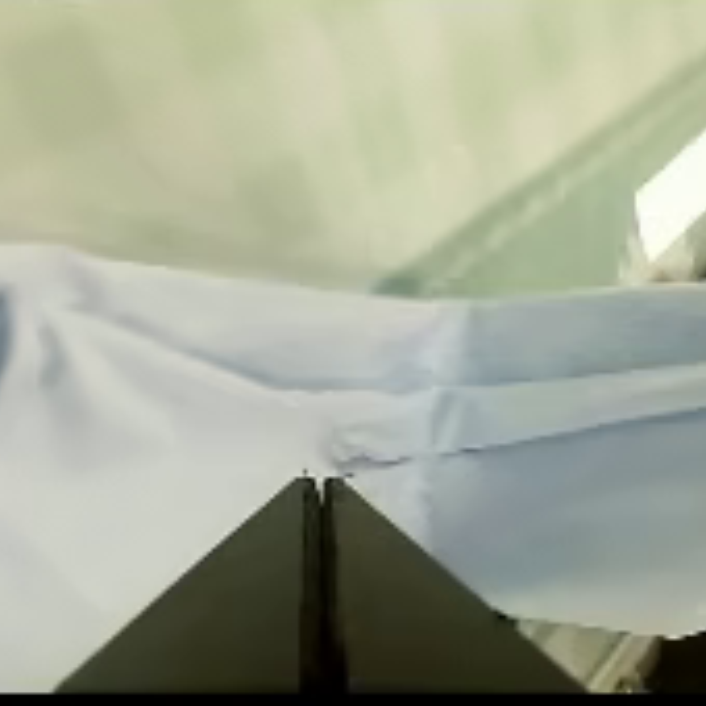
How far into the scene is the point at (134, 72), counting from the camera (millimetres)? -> 380 millimetres
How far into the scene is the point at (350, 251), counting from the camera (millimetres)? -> 474 millimetres
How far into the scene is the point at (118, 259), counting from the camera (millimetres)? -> 387 millimetres
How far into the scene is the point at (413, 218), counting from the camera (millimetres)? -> 502 millimetres
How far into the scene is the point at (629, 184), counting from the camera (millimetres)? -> 641 millimetres
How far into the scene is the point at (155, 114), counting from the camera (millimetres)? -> 390 millimetres
